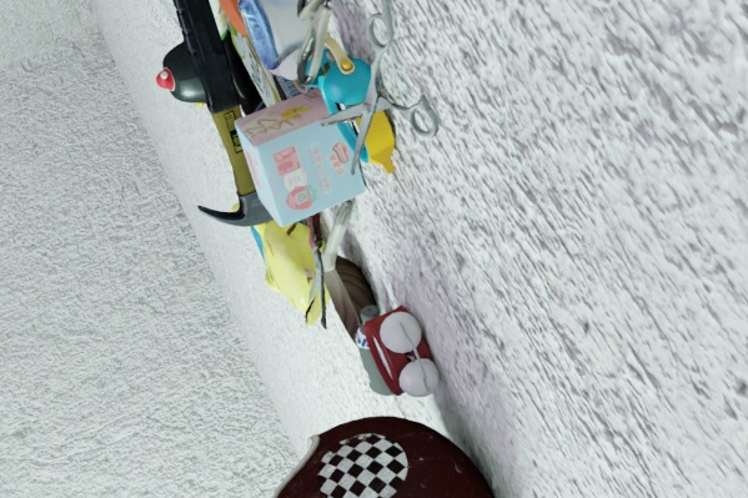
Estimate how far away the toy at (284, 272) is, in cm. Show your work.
Endpoints: (279, 225), (309, 325)
Actual size ≈ 13.4 cm
Size in pixels = √((309 - 279)² + (325 - 225)²) = 104 px
Focal length ≈ 1150 px
Depth = focal length · actual size / size in pixels = 1150 · 13.4 / 104 = 148.2 cm
